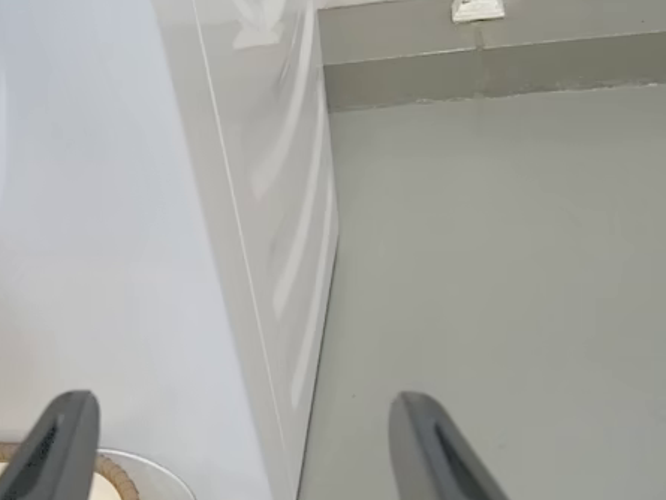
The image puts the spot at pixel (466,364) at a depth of 72 centimeters.
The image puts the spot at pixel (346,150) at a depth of 111 centimeters.
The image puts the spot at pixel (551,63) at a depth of 116 centimeters.
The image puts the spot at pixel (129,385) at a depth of 43 centimeters.
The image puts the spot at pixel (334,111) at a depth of 122 centimeters.
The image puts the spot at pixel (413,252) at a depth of 88 centimeters.
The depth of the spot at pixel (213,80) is 39 centimeters.
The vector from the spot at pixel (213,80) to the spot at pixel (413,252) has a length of 52 centimeters.
